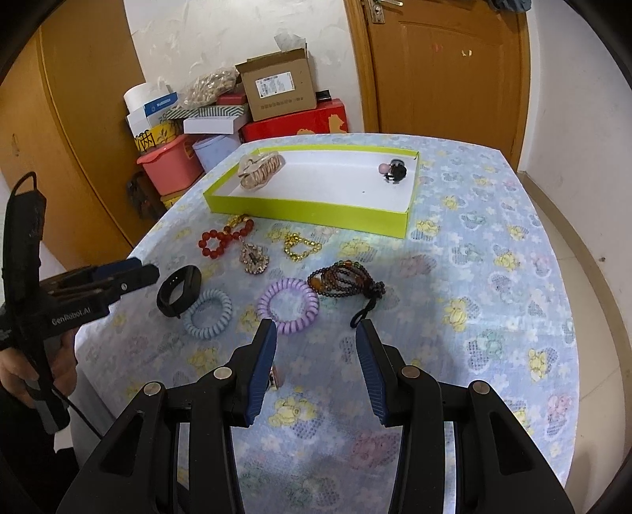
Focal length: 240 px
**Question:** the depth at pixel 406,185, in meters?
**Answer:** 0.292

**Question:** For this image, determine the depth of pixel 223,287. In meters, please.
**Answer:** 0.234

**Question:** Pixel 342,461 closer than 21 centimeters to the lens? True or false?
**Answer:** true

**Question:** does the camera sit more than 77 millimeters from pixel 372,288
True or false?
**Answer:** true

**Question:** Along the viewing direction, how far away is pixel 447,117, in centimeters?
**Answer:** 83.2

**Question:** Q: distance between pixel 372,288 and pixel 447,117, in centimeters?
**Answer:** 109.2

